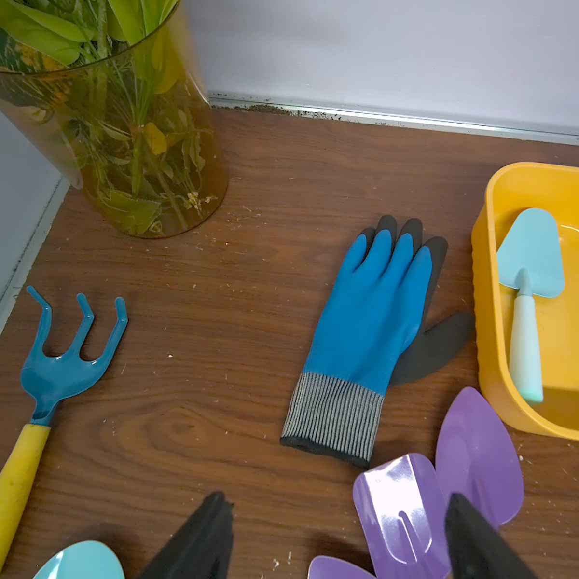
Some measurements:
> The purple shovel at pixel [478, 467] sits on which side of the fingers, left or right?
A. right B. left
A. right
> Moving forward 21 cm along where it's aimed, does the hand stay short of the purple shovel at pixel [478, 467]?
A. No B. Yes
A. No
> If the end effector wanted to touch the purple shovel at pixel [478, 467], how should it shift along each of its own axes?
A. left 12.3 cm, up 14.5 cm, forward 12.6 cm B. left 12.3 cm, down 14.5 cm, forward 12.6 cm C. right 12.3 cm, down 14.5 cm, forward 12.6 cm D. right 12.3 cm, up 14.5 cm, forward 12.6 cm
C. right 12.3 cm, down 14.5 cm, forward 12.6 cm
